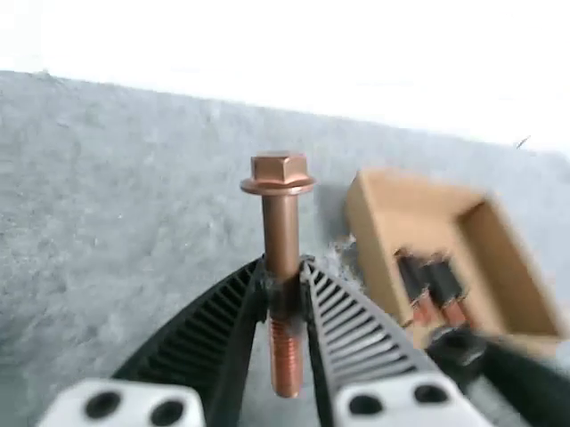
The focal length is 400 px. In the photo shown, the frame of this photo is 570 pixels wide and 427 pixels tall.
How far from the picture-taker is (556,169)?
0.663 m

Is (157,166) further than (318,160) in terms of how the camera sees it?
No

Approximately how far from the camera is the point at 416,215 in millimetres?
431

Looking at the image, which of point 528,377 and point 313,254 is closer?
point 528,377

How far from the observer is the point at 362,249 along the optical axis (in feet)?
1.158

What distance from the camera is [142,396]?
7.4cm

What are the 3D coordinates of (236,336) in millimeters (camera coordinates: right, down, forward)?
(-12, 30, 98)

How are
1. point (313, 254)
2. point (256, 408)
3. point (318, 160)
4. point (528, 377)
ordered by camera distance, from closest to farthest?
point (528, 377) → point (256, 408) → point (313, 254) → point (318, 160)

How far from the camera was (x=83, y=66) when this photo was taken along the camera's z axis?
37.7cm

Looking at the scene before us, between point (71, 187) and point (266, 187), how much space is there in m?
0.259

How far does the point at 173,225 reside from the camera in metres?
0.322

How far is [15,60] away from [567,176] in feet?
2.529

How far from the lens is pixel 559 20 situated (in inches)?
19.39

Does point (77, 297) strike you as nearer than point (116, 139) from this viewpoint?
Yes

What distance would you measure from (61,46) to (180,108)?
122 millimetres

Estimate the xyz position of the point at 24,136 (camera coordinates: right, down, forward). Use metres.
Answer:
(-0.218, -0.065, 0.337)

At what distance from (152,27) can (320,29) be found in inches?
6.53

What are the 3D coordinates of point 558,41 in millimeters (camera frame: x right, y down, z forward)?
(354, -223, 516)

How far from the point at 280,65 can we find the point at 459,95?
26.0 centimetres

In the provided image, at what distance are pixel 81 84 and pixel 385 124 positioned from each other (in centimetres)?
36.7

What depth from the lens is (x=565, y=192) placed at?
0.611m

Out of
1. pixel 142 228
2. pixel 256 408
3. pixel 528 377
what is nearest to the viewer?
pixel 528 377

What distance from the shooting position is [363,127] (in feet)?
1.774
